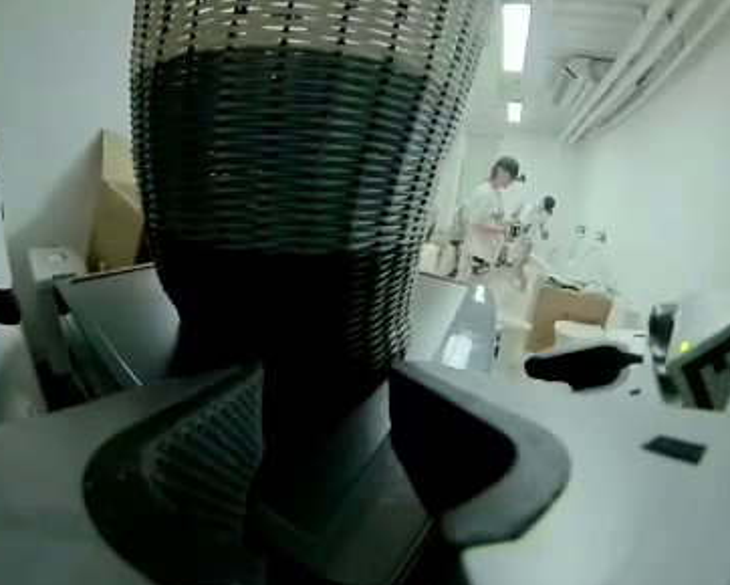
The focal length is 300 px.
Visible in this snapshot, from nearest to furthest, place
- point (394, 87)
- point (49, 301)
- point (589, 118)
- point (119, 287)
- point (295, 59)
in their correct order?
point (295, 59)
point (394, 87)
point (119, 287)
point (49, 301)
point (589, 118)

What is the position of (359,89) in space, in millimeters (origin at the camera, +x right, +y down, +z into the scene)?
(0, -143, 185)

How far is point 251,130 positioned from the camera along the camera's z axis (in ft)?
0.589

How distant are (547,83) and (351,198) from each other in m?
3.984

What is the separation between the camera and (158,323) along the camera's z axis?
32.2cm

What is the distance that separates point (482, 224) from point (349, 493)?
100.63 inches

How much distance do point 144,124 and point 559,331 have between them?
2844 millimetres

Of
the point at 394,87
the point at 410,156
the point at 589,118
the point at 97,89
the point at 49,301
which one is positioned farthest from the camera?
the point at 589,118

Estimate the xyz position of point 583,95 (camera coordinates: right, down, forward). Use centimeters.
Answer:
(238.3, -187.0, 242.2)

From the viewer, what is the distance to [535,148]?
12.773 feet

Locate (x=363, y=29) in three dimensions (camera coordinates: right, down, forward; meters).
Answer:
(0.005, -0.184, 0.164)

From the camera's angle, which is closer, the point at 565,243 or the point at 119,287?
the point at 119,287

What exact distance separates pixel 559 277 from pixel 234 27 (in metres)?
3.256

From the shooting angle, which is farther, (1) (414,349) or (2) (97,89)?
(2) (97,89)

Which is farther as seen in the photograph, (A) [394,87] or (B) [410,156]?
(B) [410,156]

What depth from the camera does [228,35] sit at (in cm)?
14.5

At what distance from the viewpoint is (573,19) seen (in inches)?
60.05

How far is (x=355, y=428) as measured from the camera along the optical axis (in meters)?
0.260

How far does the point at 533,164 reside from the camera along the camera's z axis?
395.4 centimetres

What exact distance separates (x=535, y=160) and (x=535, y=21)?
8.239 feet

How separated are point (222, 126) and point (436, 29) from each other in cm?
19.3

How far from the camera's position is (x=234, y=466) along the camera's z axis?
0.293 ft

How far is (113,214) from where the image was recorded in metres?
0.781
